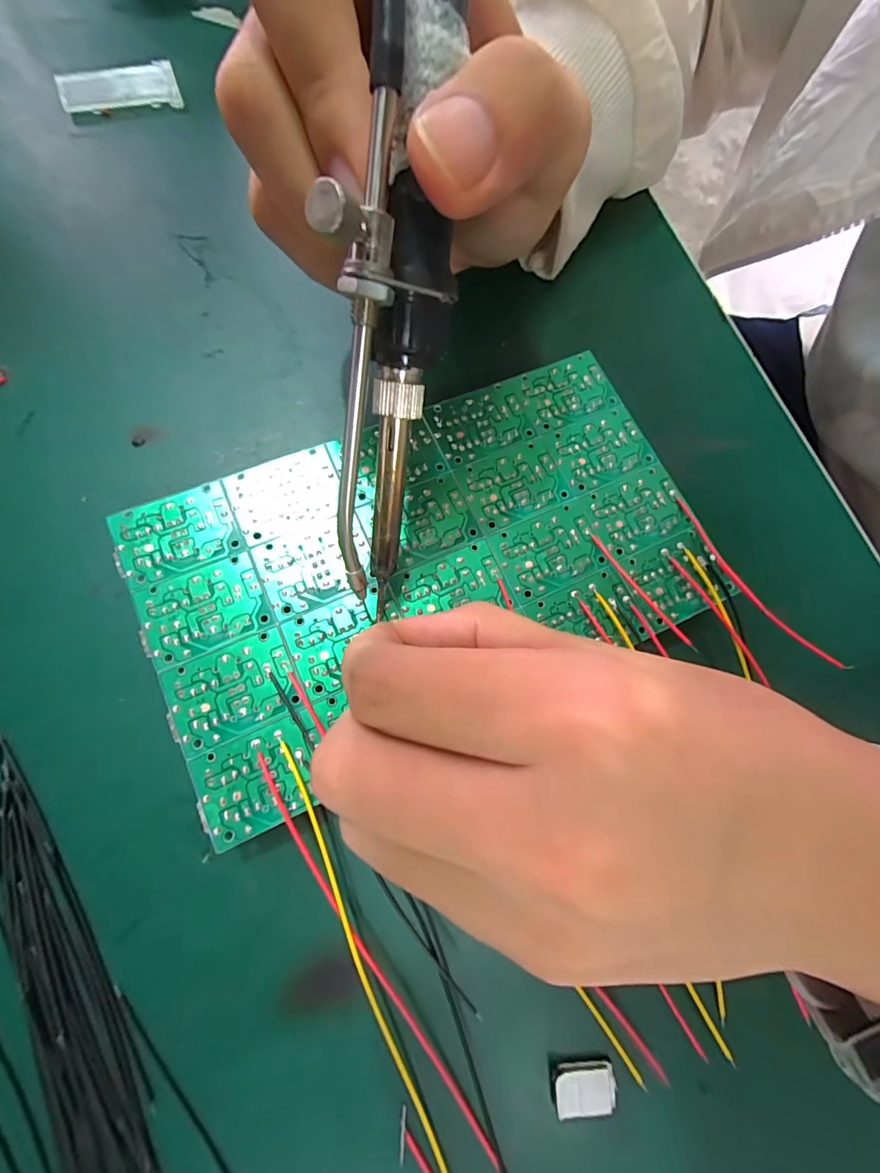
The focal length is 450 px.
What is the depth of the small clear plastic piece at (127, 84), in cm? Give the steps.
Opposite edges: (58, 97), (177, 84)
Real span ≈ 5.1 cm
Apparent span = √((177 - 58)² + (97 - 84)²) = 120 px
Depth = focal length · real span / apparent span = 450 · 5.1 / 120 = 19.1 cm
